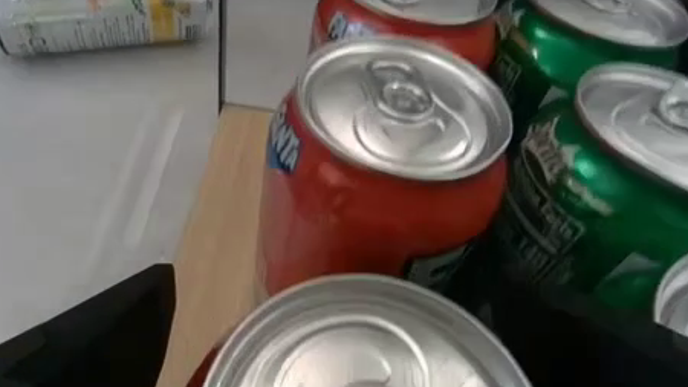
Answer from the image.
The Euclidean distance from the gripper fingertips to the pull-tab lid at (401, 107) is 4.9 cm.
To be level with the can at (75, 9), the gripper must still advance 28.4 cm.
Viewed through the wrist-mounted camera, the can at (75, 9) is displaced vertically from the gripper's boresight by 6.2 cm up.
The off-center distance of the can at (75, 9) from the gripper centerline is 16.3 cm left.
